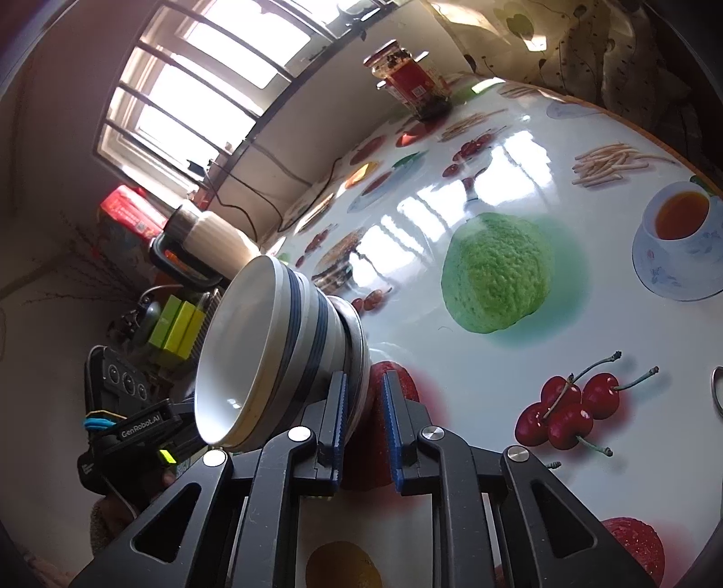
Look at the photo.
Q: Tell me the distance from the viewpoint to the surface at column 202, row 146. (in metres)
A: 0.603 meters
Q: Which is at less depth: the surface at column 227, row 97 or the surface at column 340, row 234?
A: the surface at column 340, row 234
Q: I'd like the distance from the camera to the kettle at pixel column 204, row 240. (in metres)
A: 0.508 meters
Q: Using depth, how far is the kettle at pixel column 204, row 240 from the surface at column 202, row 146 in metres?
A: 0.357 meters
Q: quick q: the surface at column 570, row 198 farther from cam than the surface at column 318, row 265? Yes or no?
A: no
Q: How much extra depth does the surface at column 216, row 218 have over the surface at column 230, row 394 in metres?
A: 0.382 meters
